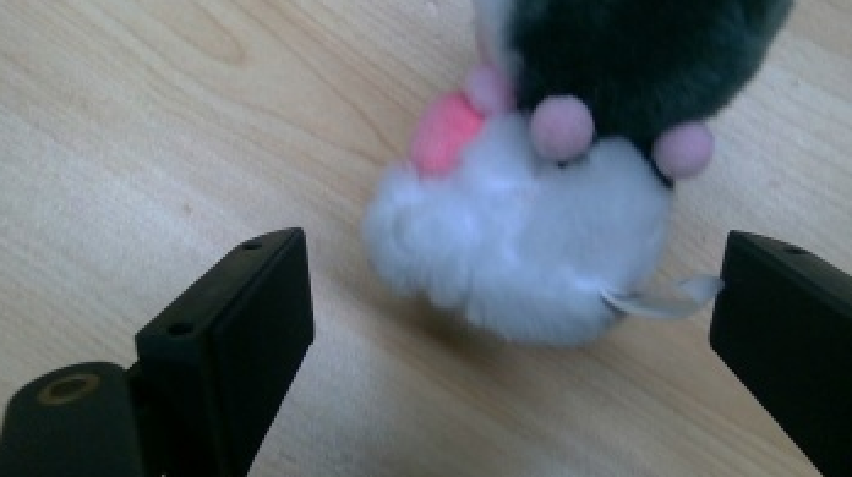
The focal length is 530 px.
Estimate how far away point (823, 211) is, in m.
0.138
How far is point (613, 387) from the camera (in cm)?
13.8
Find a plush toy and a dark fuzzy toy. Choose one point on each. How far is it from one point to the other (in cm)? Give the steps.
Plush toy: at (515, 223), depth: about 9.0 cm
Dark fuzzy toy: at (645, 23), depth: about 7.6 cm
Gap across the image: about 3.3 cm
Depth gap = 9.0 - 7.6 = 1.4 cm
Distance = sqrt(gap across the image^2 + depth gap^2) = sqrt(3.3^2 + 1.4^2) = 3.6 cm
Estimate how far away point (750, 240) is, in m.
0.088
